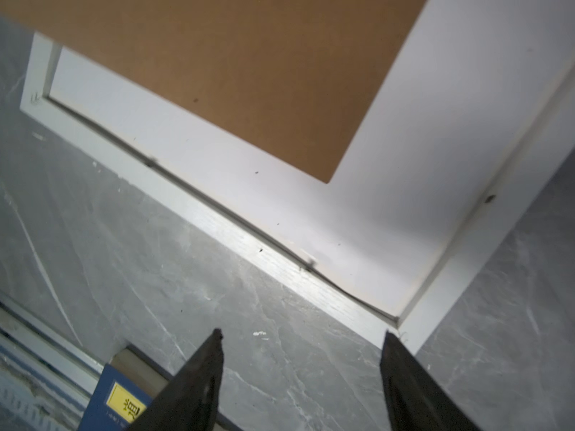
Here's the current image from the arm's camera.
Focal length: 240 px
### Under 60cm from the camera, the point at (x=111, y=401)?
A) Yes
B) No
A)

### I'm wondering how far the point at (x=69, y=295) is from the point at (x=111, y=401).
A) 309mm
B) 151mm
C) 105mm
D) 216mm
C)

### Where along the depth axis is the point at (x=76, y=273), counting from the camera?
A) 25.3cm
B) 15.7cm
A)

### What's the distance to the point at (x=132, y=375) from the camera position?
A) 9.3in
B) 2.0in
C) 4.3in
A)

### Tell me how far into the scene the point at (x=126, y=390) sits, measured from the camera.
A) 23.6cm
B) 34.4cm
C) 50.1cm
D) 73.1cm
A)

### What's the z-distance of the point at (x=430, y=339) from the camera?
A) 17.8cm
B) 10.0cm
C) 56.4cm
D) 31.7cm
A)

